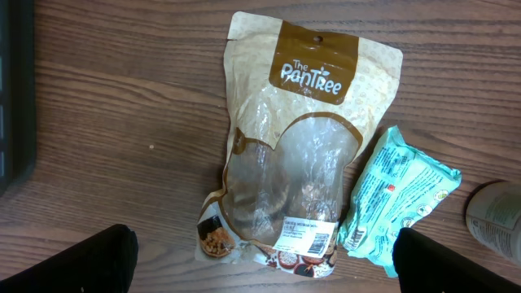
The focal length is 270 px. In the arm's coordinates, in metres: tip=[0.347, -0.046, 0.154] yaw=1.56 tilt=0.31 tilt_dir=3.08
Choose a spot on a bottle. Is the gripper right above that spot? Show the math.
Bottle: at (492, 216)
Going straight down, the gripper lands at: (258, 166)
Offset right in the picture ≈ 0.210 m
Offset up in the picture ≈ -0.047 m
Picture right, in the arm's axes = (cos(yaw), sin(yaw)) = (cos(1.56), sin(1.56)) = (0.011, 1.000)
Picture up, in the arm's axes = (-sin(yaw), cos(yaw)) = (-1.000, 0.011)
Move = offset right × picture right + offset up × picture up = 0.210 × (0.011, 1.000) + (-0.047) × (-1.000, 0.011) = (0.049, 0.209) m
Goal = tip + move = (0.347, -0.046) + (0.049, 0.209) = (0.396, 0.163) m
Length of the move = √(0.049² + 0.209²) = 0.215 m
Lined up (within 0.02 m)? 0.215 ≥ 0.02, so no
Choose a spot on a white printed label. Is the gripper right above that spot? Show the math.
White printed label: at (306, 234)
Going straight down, the gripper lands at: (258, 166)
Offset right in the picture ≈ 0.043 m
Offset up in the picture ≈ -0.062 m
Picture right, in the arm's axes = (cos(yaw), sin(yaw)) = (cos(1.56), sin(1.56)) = (0.011, 1.000)
Picture up, in the arm's axes = (-sin(yaw), cos(yaw)) = (-1.000, 0.011)
Move = offset right × picture right + offset up × picture up = 0.043 × (0.011, 1.000) + (-0.062) × (-1.000, 0.011) = (0.062, 0.042) m
Goal = tip + move = (0.347, -0.046) + (0.062, 0.042) = (0.409, -0.004) m
Length of the move = √(0.062² + 0.042²) = 0.075 m
Lined up (within 0.02 m)? 0.075 ≥ 0.02, so no
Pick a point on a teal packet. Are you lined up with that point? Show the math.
Teal packet: at (405, 182)
Going straight down, the gripper lands at: (258, 166)
Offset right in the picture ≈ 0.127 m
Offset up in the picture ≈ -0.016 m
Picture right, in the arm's axes = (cos(yaw), sin(yaw)) = (cos(1.56), sin(1.56)) = (0.011, 1.000)
Picture up, in the arm's axes = (-sin(yaw), cos(yaw)) = (-1.000, 0.011)
Move = offset right × picture right + offset up × picture up = 0.127 × (0.011, 1.000) + (-0.016) × (-1.000, 0.011) = (0.017, 0.127) m
Goal = tip + move = (0.347, -0.046) + (0.017, 0.127) = (0.364, 0.081) m
Length of the move = √(0.017² + 0.127²) = 0.128 m
Lined up (within 0.02 m)? 0.128 ≥ 0.02, so no
